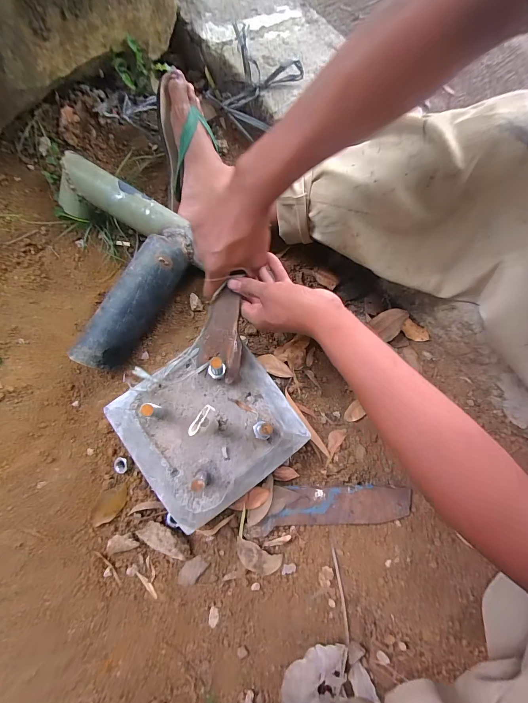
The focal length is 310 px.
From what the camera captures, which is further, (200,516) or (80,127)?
(80,127)

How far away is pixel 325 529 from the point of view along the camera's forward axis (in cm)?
45.4

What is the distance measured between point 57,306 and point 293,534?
0.526 m

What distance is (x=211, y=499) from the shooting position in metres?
0.394

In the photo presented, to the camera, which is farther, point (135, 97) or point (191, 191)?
point (135, 97)

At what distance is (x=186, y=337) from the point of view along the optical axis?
0.512 m

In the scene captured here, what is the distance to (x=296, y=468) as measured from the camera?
1.538 feet

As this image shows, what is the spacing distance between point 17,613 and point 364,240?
71.3 centimetres

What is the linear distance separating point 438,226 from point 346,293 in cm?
18.9

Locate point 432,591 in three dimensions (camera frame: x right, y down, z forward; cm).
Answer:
(23.0, 32.8, 42.3)

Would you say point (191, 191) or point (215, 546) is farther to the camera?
point (191, 191)

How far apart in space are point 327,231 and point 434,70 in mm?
204

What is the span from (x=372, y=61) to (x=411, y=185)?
0.169 m

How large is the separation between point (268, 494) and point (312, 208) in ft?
1.325

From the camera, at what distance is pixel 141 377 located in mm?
419

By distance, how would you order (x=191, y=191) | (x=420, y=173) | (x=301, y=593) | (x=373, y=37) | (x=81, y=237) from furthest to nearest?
(x=81, y=237) > (x=191, y=191) > (x=301, y=593) > (x=420, y=173) > (x=373, y=37)

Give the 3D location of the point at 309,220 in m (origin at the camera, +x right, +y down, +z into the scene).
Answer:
(0.066, -0.193, 0.454)

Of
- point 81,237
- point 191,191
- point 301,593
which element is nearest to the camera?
point 301,593

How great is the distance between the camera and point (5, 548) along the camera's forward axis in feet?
1.461

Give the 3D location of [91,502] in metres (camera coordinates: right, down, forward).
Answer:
(-0.258, 0.226, 0.464)

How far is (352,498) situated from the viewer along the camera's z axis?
0.457 m

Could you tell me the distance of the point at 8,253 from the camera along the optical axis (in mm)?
530

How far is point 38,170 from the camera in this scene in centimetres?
54.0
